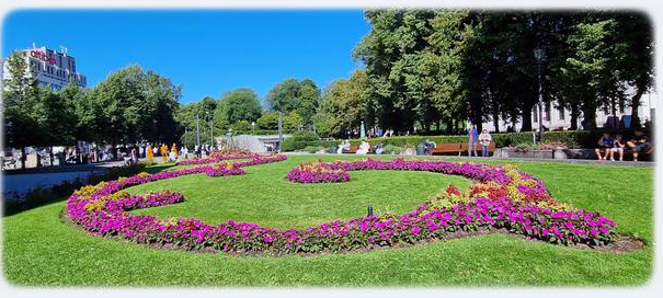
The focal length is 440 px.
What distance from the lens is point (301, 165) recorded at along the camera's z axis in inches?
622

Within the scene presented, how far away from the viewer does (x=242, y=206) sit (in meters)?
10.1

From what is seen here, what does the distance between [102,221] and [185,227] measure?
2.27m

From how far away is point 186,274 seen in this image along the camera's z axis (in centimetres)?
551

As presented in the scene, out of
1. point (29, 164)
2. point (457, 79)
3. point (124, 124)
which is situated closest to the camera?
point (457, 79)

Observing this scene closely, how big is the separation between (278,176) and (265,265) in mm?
10066

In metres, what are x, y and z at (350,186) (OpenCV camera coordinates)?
(0.52, 1.06, 12.43)

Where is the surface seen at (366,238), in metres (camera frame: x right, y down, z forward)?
(0.51, 1.29, 6.43)

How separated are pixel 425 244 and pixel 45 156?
42.6 meters

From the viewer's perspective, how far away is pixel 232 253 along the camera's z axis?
6384 mm

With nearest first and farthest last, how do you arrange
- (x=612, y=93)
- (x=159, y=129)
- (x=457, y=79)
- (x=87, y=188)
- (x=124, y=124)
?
(x=87, y=188)
(x=612, y=93)
(x=457, y=79)
(x=124, y=124)
(x=159, y=129)

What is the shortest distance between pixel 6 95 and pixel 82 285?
108 ft

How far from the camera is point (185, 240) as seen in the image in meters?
6.77

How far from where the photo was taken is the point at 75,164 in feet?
119

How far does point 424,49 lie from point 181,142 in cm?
4978

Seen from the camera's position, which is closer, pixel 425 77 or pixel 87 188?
pixel 87 188

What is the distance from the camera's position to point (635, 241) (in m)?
6.31

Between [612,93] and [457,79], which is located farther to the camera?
[457,79]

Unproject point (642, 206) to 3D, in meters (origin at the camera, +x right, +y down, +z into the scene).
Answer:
(5.89, 1.09, 8.44)

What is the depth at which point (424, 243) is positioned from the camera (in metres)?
6.53

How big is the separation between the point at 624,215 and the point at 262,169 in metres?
14.0

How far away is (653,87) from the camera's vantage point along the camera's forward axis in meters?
19.6

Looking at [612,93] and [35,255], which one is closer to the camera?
[35,255]
